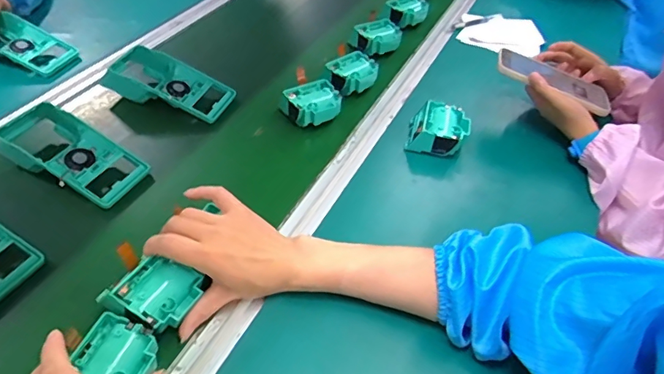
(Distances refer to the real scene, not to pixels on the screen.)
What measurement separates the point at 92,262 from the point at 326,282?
26.3 centimetres

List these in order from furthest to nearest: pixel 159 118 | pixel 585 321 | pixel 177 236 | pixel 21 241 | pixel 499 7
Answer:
pixel 499 7, pixel 159 118, pixel 21 241, pixel 177 236, pixel 585 321

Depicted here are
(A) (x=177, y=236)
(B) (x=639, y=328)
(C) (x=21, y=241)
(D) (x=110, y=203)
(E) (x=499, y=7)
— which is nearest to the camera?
(B) (x=639, y=328)

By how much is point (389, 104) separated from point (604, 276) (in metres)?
0.45

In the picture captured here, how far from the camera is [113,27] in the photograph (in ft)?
6.46

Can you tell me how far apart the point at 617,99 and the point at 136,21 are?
1.82 metres

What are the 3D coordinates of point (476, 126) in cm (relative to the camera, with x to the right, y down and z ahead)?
(24.1, -10.1, 79.5)

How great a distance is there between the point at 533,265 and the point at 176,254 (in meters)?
0.32

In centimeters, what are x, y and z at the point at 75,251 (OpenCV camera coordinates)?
(-29.0, 7.3, 54.0)

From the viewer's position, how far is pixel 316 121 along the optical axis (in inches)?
27.16

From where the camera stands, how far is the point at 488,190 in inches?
25.82

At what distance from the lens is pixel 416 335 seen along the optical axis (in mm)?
468

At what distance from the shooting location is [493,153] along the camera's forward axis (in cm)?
70.9

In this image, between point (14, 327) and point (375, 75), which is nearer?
point (14, 327)

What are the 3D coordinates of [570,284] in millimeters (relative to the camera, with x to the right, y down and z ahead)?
(194, 79, 388)

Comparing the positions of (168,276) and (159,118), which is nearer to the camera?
(168,276)

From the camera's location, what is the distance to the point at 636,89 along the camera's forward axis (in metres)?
0.71

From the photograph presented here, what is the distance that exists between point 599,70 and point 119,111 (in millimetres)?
714

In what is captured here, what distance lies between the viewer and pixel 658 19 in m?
1.04

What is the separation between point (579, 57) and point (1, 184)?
2.637 feet

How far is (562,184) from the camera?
629 mm

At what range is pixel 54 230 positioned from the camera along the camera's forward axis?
0.56m

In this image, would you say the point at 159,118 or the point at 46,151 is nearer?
the point at 46,151
